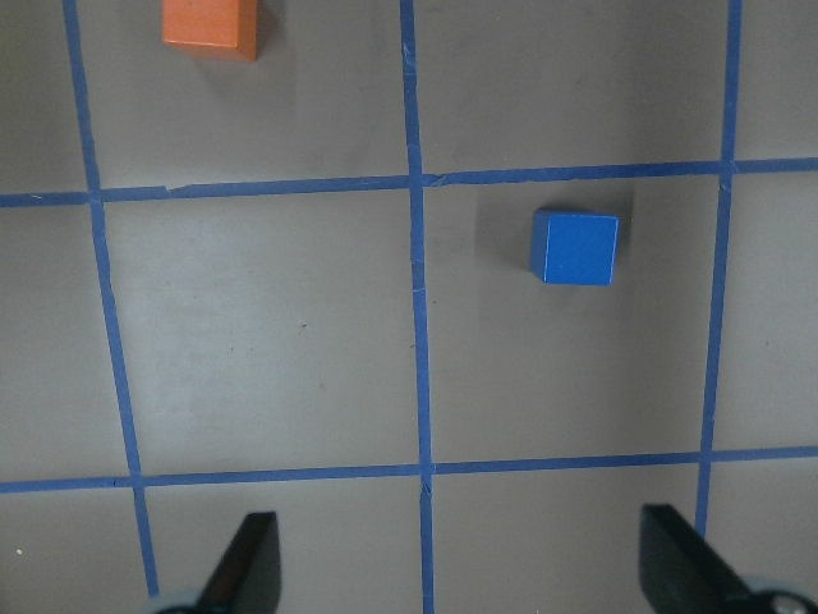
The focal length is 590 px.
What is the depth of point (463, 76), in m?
0.44
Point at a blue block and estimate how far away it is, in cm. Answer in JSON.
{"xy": [571, 243], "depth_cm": 41.3}
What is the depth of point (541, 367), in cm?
48.5
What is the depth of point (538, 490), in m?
0.51
